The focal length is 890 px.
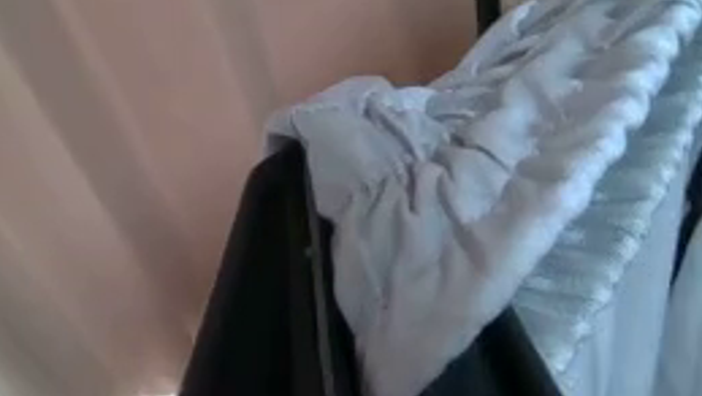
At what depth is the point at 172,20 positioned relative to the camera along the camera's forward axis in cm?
83.2

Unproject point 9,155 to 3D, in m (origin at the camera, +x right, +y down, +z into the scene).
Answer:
(-0.318, -0.040, 0.792)

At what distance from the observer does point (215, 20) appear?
0.861m

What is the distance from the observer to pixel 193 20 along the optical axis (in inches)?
33.24

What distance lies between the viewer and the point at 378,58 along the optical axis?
3.466 feet

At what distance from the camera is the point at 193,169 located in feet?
3.159

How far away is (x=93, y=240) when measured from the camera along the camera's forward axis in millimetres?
905

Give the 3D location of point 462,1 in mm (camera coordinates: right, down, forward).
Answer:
(132, -242, 1101)

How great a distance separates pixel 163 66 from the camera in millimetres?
859

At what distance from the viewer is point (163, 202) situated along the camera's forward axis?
96.2 cm

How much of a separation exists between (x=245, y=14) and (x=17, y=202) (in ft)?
0.970

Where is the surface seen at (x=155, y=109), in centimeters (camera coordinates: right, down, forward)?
(-20.1, -9.1, 88.6)

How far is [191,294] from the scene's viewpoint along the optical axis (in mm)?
1062
